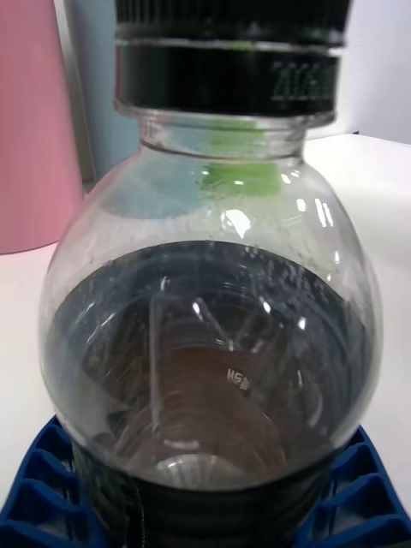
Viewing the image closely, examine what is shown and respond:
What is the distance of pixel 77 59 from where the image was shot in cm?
35.4

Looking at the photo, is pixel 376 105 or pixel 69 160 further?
pixel 376 105

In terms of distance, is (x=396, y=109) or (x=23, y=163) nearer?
(x=23, y=163)

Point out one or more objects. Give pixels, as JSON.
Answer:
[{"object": "bottle", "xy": [211, 343]}]

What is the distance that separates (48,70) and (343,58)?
687 millimetres

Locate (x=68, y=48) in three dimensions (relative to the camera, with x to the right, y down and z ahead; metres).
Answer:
(-0.161, -0.271, 0.397)

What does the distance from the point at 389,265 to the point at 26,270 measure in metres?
0.348

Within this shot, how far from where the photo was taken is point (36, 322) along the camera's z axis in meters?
0.250

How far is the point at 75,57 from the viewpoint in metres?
0.356

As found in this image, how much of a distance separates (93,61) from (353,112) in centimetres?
73.1

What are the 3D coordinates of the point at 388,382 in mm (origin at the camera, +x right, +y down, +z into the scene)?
(115, 67, 209)

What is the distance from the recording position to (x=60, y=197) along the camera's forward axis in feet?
1.124

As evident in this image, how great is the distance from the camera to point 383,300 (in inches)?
10.93

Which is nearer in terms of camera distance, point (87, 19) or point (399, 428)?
point (399, 428)

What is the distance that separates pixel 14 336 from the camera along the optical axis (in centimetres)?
23.7

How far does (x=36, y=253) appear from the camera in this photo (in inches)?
13.38

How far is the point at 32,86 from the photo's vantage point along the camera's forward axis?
0.282m

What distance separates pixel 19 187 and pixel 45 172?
0.028 metres
